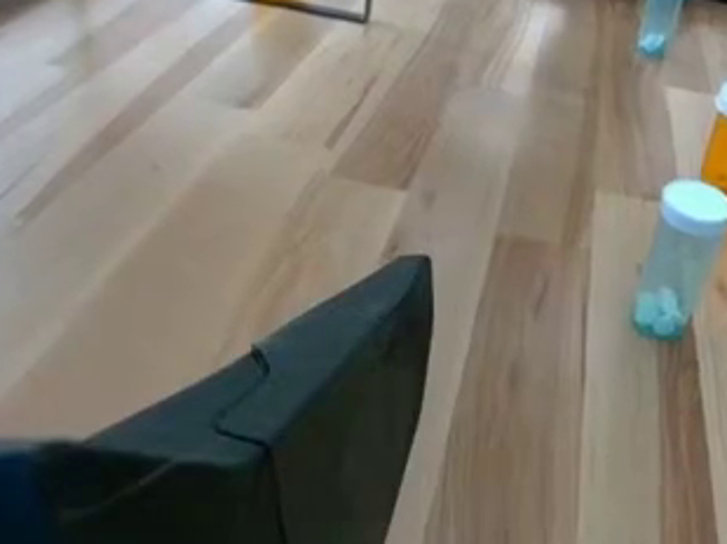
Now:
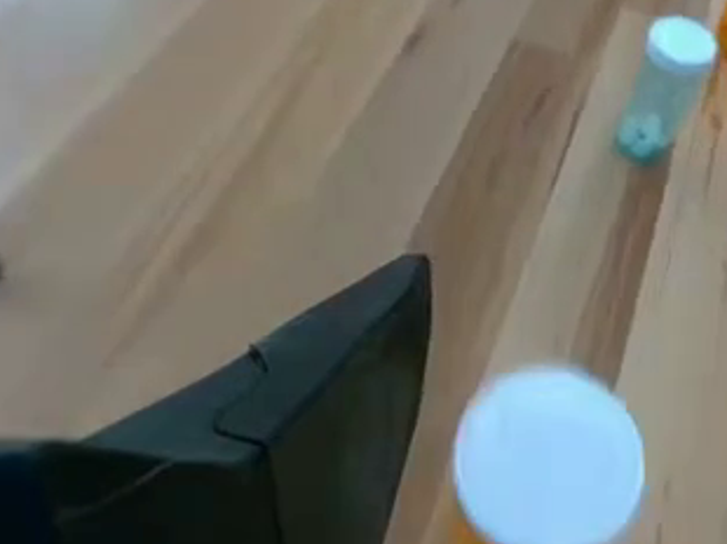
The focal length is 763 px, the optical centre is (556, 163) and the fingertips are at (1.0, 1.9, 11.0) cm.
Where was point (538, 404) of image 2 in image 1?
out of view
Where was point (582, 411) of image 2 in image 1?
out of view
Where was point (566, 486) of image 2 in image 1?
out of view
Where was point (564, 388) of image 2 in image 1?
out of view
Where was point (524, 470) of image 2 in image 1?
out of view
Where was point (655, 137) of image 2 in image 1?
[674, 311]
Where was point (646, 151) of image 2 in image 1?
[669, 327]
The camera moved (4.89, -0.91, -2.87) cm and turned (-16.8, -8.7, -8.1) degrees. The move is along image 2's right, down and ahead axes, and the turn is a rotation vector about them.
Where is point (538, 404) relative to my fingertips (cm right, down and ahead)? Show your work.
In image 1: out of view, so can't triangulate
Depth: about 18.4 cm
Right of the camera = (x - centre x) * depth / focal length = (538 - 556) * 18.4 / 763 = -0.4 cm
Down from the camera = (y - centre y) * depth / focal length = (404 - 163) * 18.4 / 763 = 5.8 cm
From the fingertips = (right, down, depth) - fingertips = (-0.4, 5.8, 18.4) - (1.0, 1.9, 11.0) = (-1.4, 3.9, 7.4) cm
Would the fingertips close on that exact spot? no
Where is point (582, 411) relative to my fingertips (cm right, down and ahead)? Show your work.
In image 1: out of view, so can't triangulate
Depth: about 18.5 cm
Right of the camera = (x - centre x) * depth / focal length = (582 - 556) * 18.5 / 763 = 0.6 cm
Down from the camera = (y - centre y) * depth / focal length = (411 - 163) * 18.5 / 763 = 6.0 cm
From the fingertips = (right, down, depth) - fingertips = (0.6, 6.0, 18.5) - (1.0, 1.9, 11.0) = (-0.4, 4.1, 7.5) cm
Would the fingertips close on that exact spot? no
